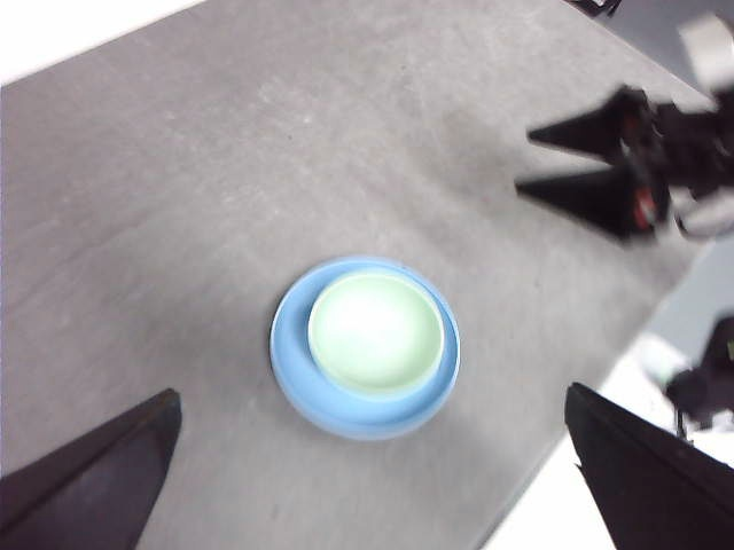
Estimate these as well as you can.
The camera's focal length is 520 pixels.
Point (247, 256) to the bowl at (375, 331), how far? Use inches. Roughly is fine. About 7 inches.
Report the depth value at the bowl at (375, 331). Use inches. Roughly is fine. It's roughly 22 inches from the lens.
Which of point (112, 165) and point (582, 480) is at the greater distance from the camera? The farther one is point (112, 165).
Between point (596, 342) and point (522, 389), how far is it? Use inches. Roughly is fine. Looks like 5 inches.
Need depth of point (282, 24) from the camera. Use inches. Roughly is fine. The depth is 31 inches.
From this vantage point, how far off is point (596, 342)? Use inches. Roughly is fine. Depth: 24 inches.
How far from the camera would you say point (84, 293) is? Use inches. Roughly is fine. Depth: 22 inches.
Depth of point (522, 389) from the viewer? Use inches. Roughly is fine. That's 22 inches.
